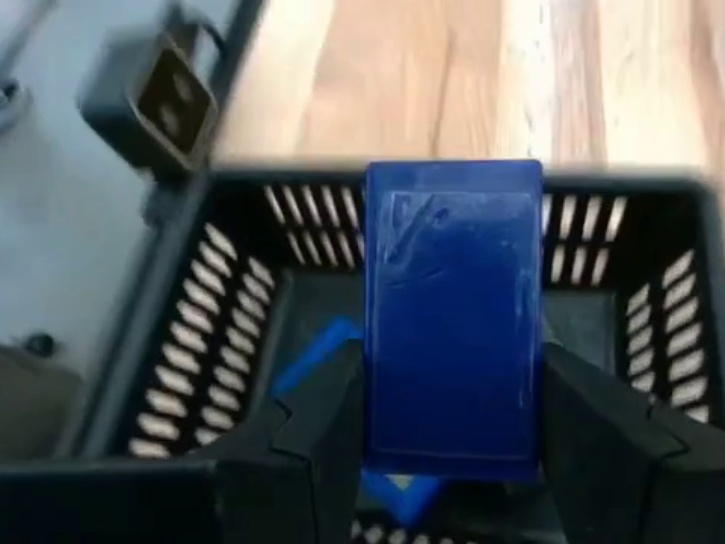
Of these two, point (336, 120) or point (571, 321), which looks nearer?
point (571, 321)

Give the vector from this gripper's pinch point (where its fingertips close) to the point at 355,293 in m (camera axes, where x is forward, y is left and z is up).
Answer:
(0.081, 0.020, 0.011)

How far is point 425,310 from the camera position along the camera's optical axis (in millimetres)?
93

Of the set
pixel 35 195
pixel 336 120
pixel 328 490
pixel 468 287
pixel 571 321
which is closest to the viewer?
pixel 328 490

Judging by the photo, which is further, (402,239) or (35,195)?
(35,195)

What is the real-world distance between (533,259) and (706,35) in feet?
0.662

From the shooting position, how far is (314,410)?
2.82 inches

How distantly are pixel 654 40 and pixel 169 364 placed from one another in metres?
0.244

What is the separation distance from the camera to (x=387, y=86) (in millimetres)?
243

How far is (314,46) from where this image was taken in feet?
0.884

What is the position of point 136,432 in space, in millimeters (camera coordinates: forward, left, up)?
(139, 62, -44)

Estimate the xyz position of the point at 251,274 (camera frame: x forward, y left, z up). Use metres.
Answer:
(0.183, 0.040, -0.001)

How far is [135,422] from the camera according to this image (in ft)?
0.455

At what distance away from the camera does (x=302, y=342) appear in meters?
0.186

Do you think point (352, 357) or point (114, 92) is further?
point (114, 92)

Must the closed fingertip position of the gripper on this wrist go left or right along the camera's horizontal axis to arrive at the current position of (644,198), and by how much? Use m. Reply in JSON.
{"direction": "right", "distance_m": 0.059}

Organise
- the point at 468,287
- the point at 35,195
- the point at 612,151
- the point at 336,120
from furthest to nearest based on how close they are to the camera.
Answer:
the point at 35,195 → the point at 336,120 → the point at 612,151 → the point at 468,287

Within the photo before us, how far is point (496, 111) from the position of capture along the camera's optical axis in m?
0.219

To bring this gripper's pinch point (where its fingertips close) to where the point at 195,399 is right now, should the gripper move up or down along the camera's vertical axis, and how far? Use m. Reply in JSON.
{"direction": "down", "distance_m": 0.021}

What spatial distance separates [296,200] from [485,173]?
87 mm

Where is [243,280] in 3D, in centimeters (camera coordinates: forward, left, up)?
(18.0, 4.2, -0.3)

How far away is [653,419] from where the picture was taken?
0.065 meters

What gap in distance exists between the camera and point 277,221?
0.178 m

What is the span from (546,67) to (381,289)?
183mm

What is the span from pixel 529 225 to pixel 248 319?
0.120 meters

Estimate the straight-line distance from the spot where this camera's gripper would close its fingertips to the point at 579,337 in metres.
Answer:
0.078

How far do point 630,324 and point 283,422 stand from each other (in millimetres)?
126
